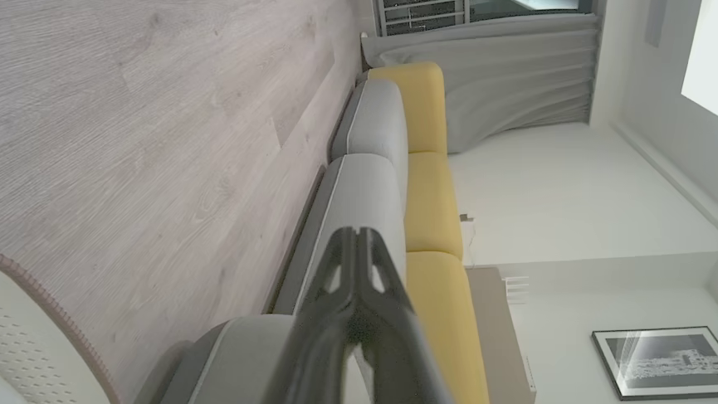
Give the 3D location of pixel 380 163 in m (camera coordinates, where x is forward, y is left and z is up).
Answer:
(1.795, -0.094, 0.175)

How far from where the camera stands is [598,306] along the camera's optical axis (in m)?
2.317

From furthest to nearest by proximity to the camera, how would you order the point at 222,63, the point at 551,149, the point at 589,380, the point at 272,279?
the point at 551,149 > the point at 589,380 > the point at 272,279 > the point at 222,63

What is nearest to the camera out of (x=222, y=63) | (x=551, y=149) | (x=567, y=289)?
(x=222, y=63)

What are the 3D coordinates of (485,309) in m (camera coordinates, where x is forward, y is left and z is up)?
(2.073, -0.643, -0.550)

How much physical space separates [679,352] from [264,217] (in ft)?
7.215

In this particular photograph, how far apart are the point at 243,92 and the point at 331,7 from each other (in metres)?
1.440

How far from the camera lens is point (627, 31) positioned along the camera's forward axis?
3227 millimetres

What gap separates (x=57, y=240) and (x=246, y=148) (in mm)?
625

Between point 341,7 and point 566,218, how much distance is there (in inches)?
79.63

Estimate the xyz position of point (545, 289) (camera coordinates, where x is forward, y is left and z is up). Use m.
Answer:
(2.403, -1.112, -0.524)

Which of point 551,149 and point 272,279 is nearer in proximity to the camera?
point 272,279

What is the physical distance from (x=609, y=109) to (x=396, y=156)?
8.797ft

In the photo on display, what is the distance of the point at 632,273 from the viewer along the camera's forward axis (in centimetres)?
233.2

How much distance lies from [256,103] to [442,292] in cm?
115.8

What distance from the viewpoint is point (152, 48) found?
2.501 ft

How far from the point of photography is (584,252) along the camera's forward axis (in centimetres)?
235.1

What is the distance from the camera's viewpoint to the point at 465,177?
10.352 feet

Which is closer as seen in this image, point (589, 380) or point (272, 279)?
point (272, 279)

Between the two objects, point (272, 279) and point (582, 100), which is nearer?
point (272, 279)

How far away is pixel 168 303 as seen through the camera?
0.766m

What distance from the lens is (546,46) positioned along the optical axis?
11.001 feet

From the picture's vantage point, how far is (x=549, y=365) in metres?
2.050
